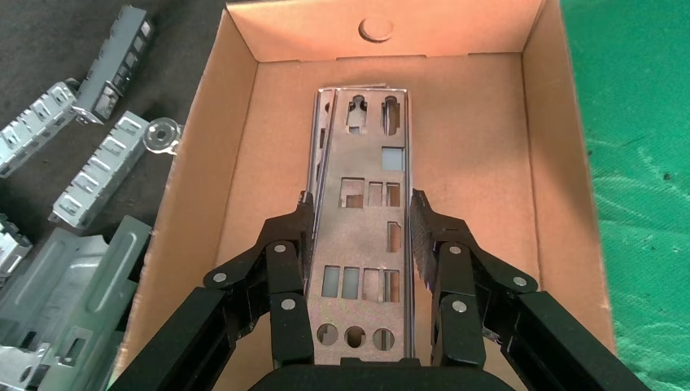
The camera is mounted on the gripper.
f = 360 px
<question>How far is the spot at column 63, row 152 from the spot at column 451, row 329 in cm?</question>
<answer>43.7</answer>
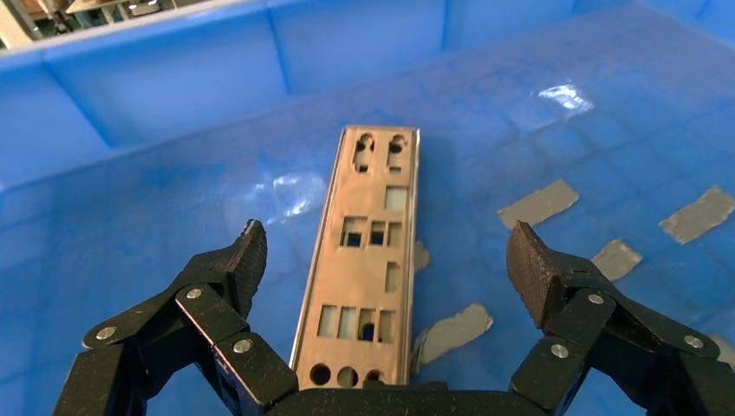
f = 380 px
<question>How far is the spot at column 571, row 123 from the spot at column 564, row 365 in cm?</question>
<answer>22.9</answer>
